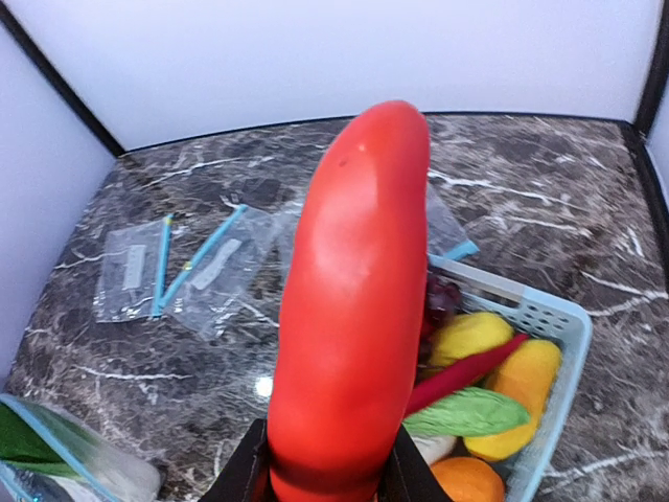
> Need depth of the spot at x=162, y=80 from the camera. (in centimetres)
63 cm
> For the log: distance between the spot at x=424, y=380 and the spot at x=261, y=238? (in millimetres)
321 mm
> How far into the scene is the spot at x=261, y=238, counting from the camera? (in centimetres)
50 cm
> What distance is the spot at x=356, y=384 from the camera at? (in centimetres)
6 cm
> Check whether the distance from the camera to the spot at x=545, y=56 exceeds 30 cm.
yes
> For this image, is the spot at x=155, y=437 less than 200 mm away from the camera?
no
